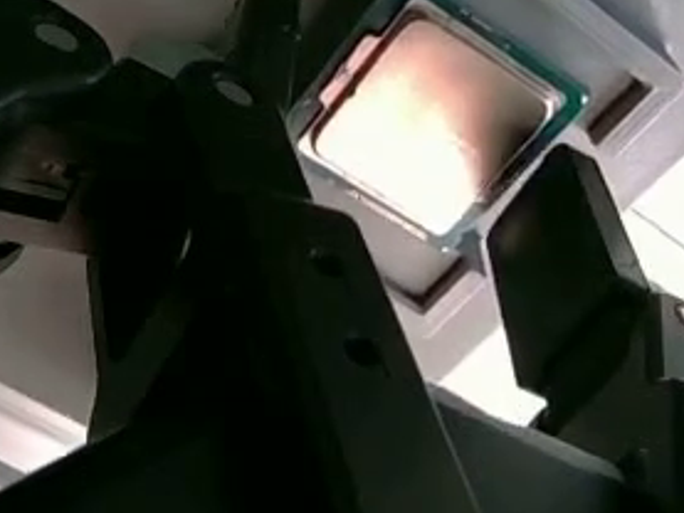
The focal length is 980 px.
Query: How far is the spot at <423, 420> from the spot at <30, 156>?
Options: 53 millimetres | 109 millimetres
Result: 53 millimetres
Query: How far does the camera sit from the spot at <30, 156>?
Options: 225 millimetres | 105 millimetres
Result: 105 millimetres
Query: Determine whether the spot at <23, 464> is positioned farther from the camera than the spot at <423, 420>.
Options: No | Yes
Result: Yes
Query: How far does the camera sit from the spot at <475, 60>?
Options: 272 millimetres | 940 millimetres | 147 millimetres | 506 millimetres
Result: 147 millimetres
